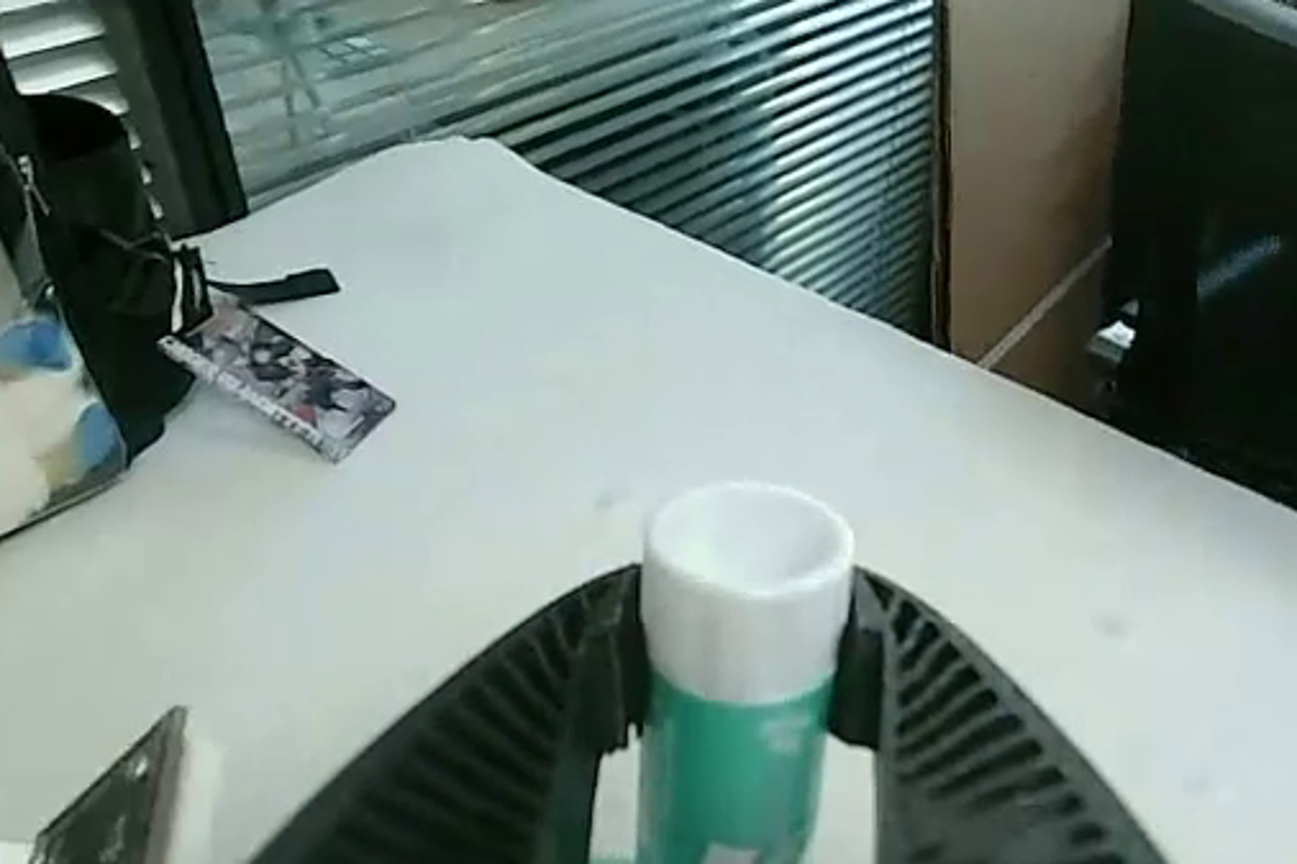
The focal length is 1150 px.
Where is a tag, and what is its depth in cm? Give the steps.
Location: (285, 380)
Edges: (198, 326), (369, 434)
Apparent span = √((369 − 198)² + (434 − 326)²) = 202 px
Actual span ≈ 9.7 cm
Depth = focal length × actual span ÷ apparent span = 1150 × 9.7 ÷ 202 = 55.2 cm
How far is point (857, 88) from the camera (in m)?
1.236
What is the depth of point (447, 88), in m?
0.879
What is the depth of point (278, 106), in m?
0.794
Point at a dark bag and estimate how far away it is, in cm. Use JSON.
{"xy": [32, 293], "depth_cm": 46.5}
